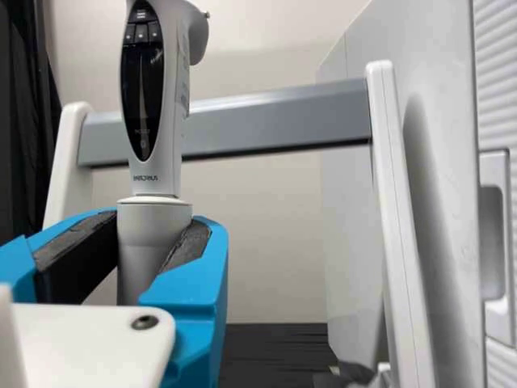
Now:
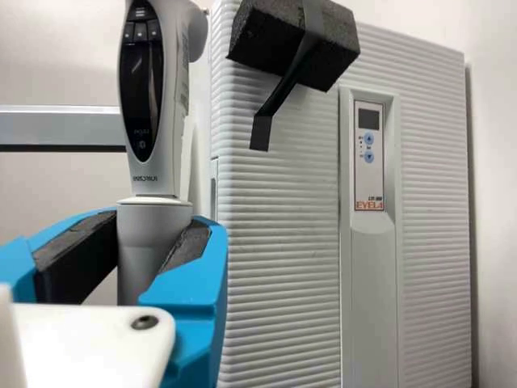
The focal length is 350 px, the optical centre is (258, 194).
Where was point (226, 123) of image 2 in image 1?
out of view
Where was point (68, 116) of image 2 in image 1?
[246, 111]
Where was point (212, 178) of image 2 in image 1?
[488, 183]
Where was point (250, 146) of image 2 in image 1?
out of view
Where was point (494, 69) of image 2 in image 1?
out of view
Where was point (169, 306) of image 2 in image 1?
on the gripper
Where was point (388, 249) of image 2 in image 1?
out of view
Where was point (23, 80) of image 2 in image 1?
hidden
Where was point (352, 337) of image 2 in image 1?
out of view
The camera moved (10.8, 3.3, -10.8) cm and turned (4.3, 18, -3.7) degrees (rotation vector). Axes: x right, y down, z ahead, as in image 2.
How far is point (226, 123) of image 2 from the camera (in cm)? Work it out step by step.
Same point in image 1: out of view, so can't triangulate
Estimated depth ≈ 32.5 cm
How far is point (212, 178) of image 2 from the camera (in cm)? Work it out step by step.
Same point in image 1: (488, 183)
Lens distortion: small
With the camera's turn undone = (488, 183) rotated by (-4.3, -18, 3.7) degrees = (354, 219)
Disparity in x = 354 − 212 = 142 px
Pixels from centre = 354 − 258 = 96 px
Depth = (focal length × move right − pixels from centre × move ahead) / disparity = (350 × 10.8 − 96 × (-10.8)) / 142 = (3780 − (-1036.8)) / 142 = 4816.8 / 142 = 33.9 cm
